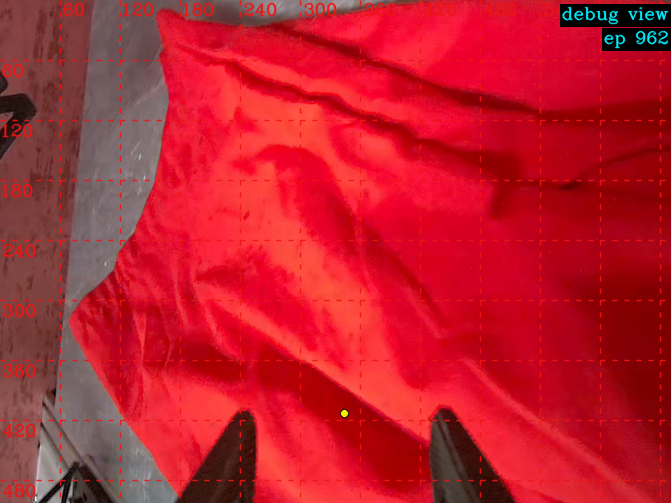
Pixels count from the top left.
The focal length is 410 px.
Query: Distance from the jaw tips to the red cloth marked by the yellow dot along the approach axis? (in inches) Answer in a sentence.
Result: The fingertips would draw level with the red cloth marked by the yellow dot after a forward move of 3.3 inches.
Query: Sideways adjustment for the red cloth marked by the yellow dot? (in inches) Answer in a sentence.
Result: Taken left-right from the claw, the red cloth marked by the yellow dot is located 0.2 inches to the right.
